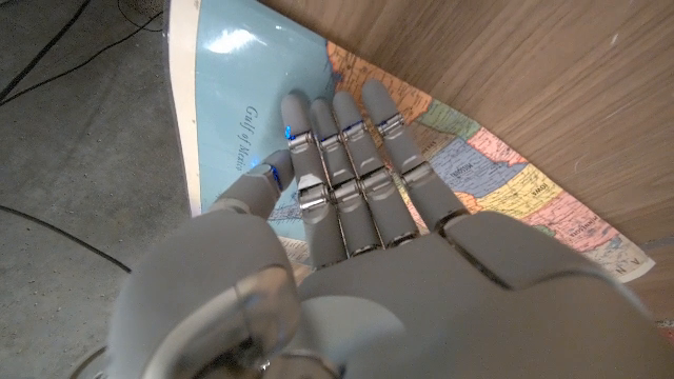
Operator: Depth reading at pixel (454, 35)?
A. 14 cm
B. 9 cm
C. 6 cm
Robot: A
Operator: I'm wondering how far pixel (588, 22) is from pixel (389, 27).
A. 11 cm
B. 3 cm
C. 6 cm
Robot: A
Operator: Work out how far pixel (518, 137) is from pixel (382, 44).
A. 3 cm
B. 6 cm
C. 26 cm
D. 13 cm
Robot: D
